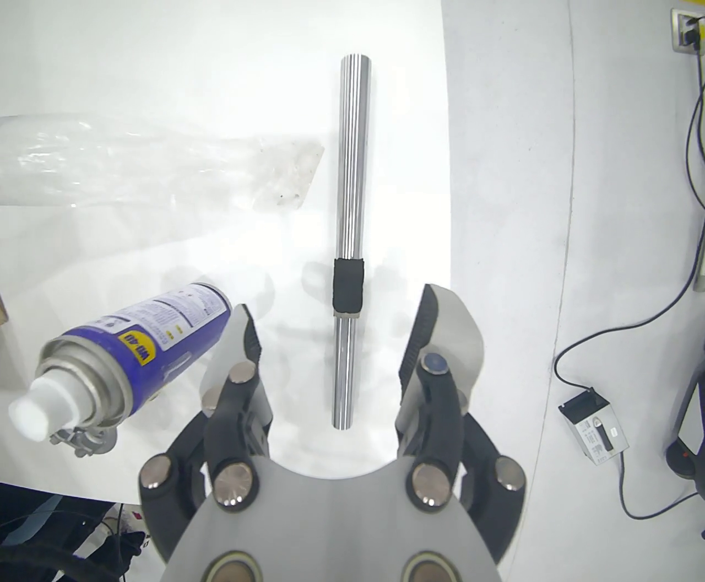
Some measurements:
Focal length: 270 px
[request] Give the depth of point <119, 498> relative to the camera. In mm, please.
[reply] 265 mm
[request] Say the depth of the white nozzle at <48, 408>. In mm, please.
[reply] 87 mm
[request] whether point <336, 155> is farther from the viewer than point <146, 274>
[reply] No
